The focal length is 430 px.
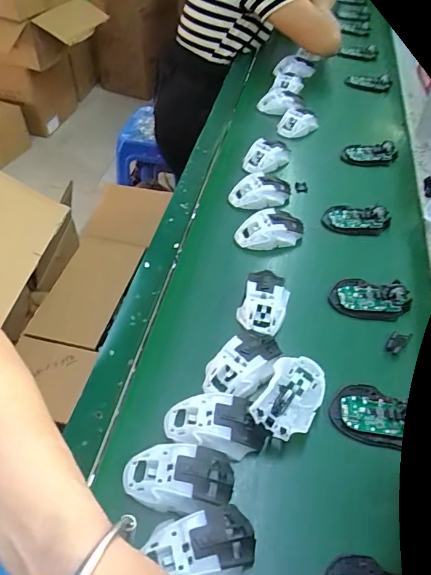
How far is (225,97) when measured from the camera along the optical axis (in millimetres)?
1045

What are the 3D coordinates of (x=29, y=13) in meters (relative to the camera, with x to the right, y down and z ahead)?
(-0.663, -0.977, 1.541)

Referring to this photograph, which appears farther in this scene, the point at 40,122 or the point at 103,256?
the point at 40,122

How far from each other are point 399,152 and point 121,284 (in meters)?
1.206

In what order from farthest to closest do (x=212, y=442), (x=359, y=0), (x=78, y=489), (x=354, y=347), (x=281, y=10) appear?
(x=359, y=0)
(x=281, y=10)
(x=354, y=347)
(x=212, y=442)
(x=78, y=489)

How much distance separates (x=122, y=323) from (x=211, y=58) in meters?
0.858

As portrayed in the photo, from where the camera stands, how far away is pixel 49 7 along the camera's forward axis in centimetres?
150.0

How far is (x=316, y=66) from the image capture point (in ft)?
3.660

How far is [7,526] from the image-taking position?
20.7cm

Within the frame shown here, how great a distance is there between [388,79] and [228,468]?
1.045 meters

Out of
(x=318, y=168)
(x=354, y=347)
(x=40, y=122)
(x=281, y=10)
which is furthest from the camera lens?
(x=40, y=122)

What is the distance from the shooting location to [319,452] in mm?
502

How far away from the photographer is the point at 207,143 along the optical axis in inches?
35.07

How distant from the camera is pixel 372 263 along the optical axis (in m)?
0.694

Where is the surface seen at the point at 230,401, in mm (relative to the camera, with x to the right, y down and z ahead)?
(17, 131, 495)

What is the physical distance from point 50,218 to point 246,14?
68.9cm

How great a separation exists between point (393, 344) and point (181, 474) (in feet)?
1.090

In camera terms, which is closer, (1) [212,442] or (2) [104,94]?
(1) [212,442]

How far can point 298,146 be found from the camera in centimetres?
88.6

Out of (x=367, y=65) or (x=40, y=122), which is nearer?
(x=367, y=65)

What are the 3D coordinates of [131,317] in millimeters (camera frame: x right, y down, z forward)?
(-119, 43, 609)

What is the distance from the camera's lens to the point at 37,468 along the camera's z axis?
8.66 inches

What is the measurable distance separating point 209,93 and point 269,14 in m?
0.255
